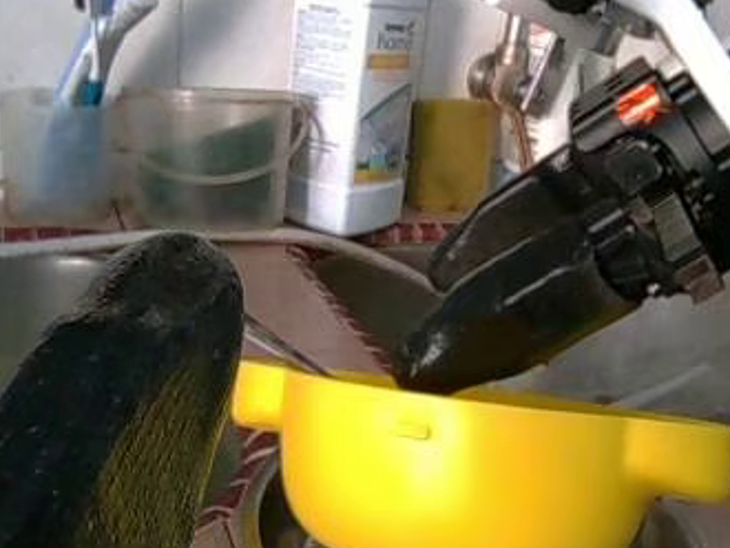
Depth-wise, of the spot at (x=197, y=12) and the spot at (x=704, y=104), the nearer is the spot at (x=704, y=104).
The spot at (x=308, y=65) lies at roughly 63 centimetres from the camera.
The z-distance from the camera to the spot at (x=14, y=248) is 57 centimetres.
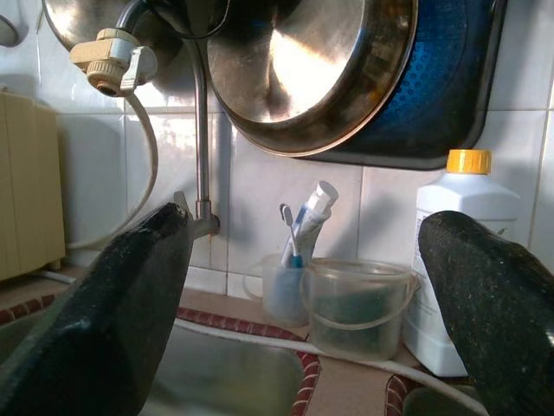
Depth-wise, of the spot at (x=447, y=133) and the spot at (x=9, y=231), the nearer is the spot at (x=447, y=133).
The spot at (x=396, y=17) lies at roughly 35 centimetres from the camera.
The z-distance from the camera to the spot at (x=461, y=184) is 35 centimetres.
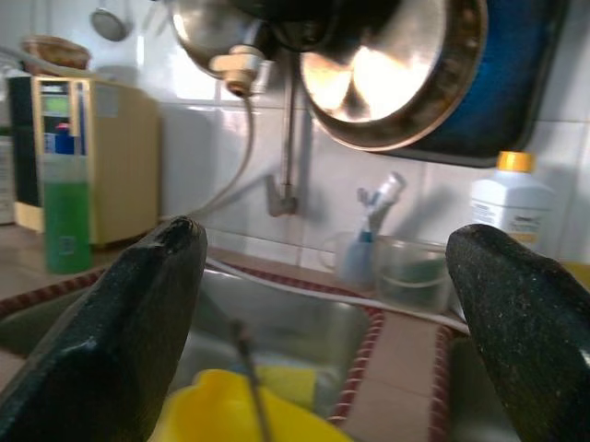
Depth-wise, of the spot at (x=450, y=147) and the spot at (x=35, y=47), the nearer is the spot at (x=450, y=147).
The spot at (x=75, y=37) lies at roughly 83 centimetres from the camera.
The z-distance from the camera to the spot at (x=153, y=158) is 74 centimetres.
